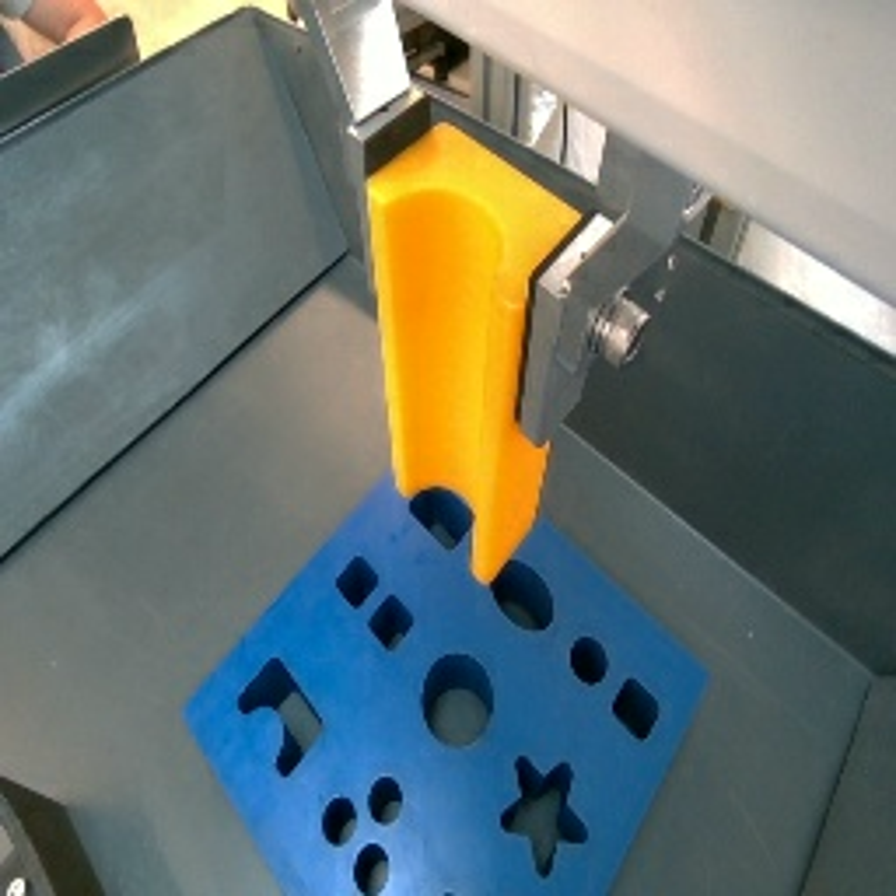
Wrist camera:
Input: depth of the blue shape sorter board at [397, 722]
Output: 320 millimetres.
